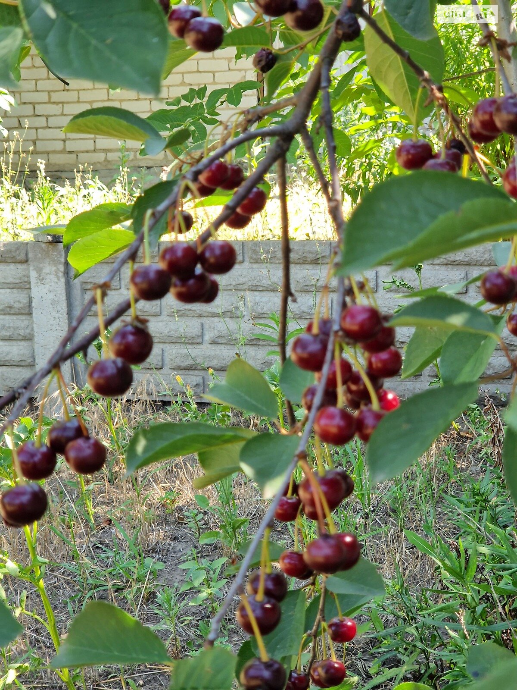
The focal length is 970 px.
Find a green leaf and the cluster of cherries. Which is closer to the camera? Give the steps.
Green leaf: at (405, 214), depth ~ 36.0 cm
Cluster of cherries: at (351, 379), depth ~ 46.5 cm
Compare the depths: 36.0 < 46.5
Closer to the camera: green leaf
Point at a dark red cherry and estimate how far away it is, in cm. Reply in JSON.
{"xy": [110, 377], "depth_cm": 45.2}
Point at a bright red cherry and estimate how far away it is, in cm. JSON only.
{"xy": [325, 554], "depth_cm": 42.6}
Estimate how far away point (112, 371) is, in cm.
45.3
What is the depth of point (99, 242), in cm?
58.0
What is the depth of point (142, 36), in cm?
40.4
